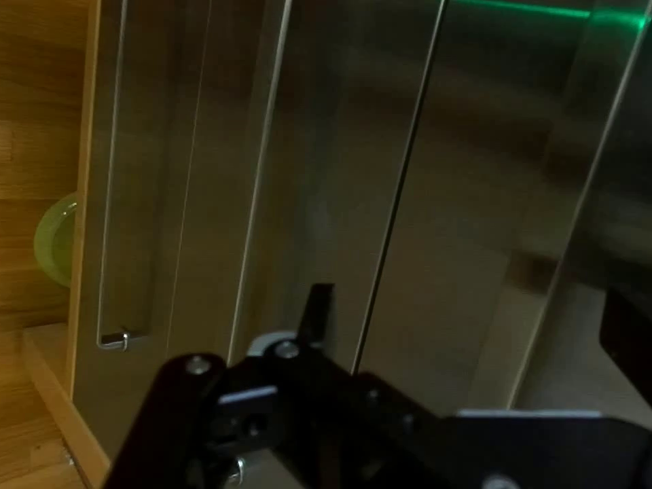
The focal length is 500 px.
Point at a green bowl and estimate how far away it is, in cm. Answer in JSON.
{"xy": [56, 240], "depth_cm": 77.5}
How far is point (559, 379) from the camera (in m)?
0.206
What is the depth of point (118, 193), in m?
0.464
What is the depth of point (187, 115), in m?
0.414
